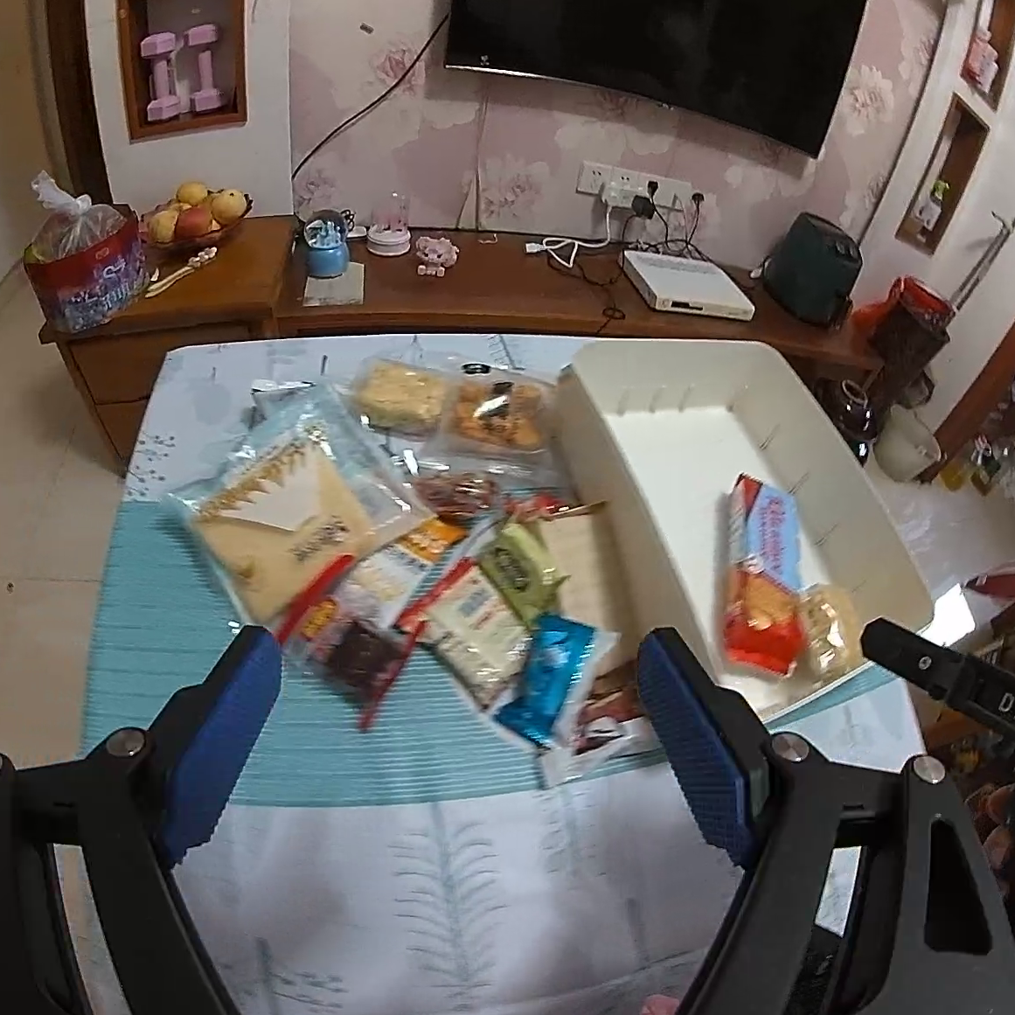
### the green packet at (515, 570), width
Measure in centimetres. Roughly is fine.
I'd estimate 4 cm.

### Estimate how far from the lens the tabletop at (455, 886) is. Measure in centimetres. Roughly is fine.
That's 25 cm.

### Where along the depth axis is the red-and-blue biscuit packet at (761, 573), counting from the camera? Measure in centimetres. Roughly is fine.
Somewhere near 35 cm.

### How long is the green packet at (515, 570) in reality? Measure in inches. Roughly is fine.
It comes to about 3 in.

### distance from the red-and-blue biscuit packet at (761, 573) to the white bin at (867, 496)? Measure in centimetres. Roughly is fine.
About 14 cm.

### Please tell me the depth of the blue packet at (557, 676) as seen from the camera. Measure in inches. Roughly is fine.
Roughly 12 in.

